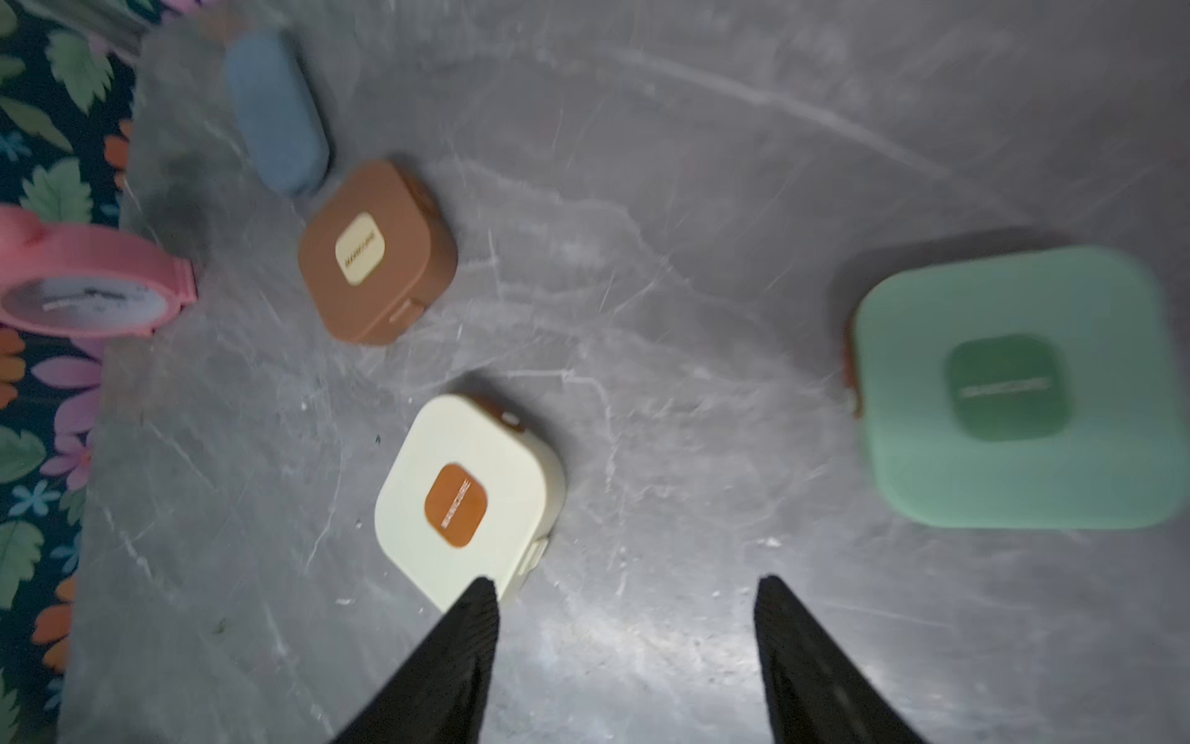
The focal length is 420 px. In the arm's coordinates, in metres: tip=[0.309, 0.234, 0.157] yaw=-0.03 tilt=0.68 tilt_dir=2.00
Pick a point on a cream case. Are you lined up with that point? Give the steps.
Cream case: pixel (467, 500)
Going straight down, the gripper lands at: (694, 501)
Error right in the picture ≈ -0.134 m
Error up in the picture ≈ -0.003 m
Picture right, in the arm's axes = (cos(yaw), sin(yaw)) = (cos(-0.03), sin(-0.03)) = (1.000, -0.030)
Picture up, in the arm's axes = (-sin(yaw), cos(yaw)) = (0.030, 1.000)
Move = error right × picture right + error up × picture up = -0.134 × (1.000, -0.030) + (-0.003) × (0.030, 1.000) = (-0.134, 0.001) m
Goal = tip + move = (0.309, 0.234) + (-0.134, 0.001) = (0.175, 0.235) m
Length of the move = √((-0.134)² + 0.001²) = 0.134 m
Lined up (within 0.02 m)? 0.134 ≥ 0.02, so no
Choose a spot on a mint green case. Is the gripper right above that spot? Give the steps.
Mint green case: pixel (1023, 386)
Going straight down, the gripper lands at: (694, 501)
Error right in the picture ≈ 0.139 m
Error up in the picture ≈ 0.055 m
Picture right, in the arm's axes = (cos(yaw), sin(yaw)) = (cos(-0.03), sin(-0.03)) = (1.000, -0.030)
Picture up, in the arm's axes = (-sin(yaw), cos(yaw)) = (0.030, 1.000)
Move = error right × picture right + error up × picture up = 0.139 × (1.000, -0.030) + 0.055 × (0.030, 1.000) = (0.141, 0.051) m
Goal = tip + move = (0.309, 0.234) + (0.141, 0.051) = (0.450, 0.285) m
Length of the move = √(0.141² + 0.051²) = 0.150 m
Lined up (within 0.02 m)? 0.150 ≥ 0.02, so no
